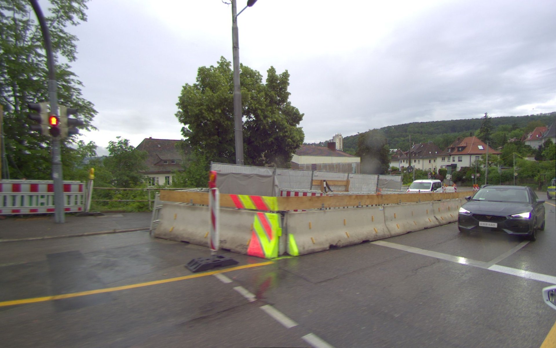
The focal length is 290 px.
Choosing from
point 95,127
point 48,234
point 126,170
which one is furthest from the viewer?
point 126,170

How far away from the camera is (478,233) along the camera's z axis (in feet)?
27.5

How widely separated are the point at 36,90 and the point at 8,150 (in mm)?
2306

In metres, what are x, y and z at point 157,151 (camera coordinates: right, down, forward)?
(-22.02, -4.21, 51.14)

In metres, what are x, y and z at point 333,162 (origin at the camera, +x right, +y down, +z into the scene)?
(7.14, -1.80, 38.30)

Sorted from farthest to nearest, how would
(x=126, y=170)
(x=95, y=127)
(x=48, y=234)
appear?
1. (x=126, y=170)
2. (x=95, y=127)
3. (x=48, y=234)

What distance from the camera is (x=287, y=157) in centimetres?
1614

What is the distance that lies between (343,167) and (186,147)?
32.0 metres

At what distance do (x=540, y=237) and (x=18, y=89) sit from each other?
17.2 meters

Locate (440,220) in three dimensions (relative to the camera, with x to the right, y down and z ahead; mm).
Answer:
(6011, 1594, 10680)

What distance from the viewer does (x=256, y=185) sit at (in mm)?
11642

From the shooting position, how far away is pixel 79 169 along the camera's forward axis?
17.5 meters

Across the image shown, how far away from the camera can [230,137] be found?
45.5ft

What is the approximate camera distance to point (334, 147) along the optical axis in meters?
50.1

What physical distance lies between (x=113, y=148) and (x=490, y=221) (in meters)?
35.6

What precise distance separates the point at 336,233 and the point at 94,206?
880 cm

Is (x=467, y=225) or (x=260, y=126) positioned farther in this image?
(x=260, y=126)

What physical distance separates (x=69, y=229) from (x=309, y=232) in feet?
21.0

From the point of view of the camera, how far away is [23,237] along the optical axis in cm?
673

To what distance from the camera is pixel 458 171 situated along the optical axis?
72.8 metres

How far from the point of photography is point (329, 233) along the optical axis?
6.51 meters

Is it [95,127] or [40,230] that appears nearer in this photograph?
[40,230]

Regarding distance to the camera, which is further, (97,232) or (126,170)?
(126,170)
